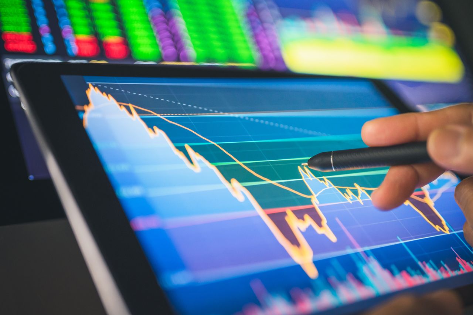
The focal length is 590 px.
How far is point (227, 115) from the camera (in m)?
0.29
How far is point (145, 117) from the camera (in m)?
0.27
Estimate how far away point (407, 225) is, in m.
0.28
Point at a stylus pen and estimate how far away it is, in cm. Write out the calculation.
Position in the image: (370, 157)
Edge pixels: (307, 163), (426, 152)
Size in pixels = sqrt((426 - 307)**2 + (163 - 152)**2) = 120 px
Actual size ~ 5.5 cm
Depth = focal length * actual size / size in pixels = 590 * 5.5 / 120 = 27.0 cm
